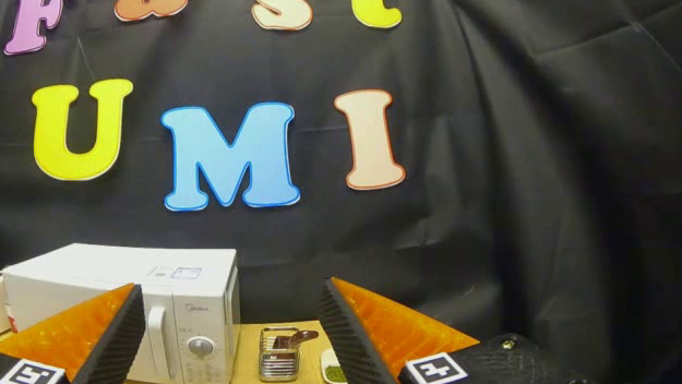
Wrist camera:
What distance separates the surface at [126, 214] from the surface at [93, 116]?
About 32.4 cm

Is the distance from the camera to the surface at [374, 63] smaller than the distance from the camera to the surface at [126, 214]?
No

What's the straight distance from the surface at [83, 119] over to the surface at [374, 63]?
About 85.2 cm

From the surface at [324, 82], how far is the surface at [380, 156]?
About 27.5 cm

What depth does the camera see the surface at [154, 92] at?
About 79.0 cm

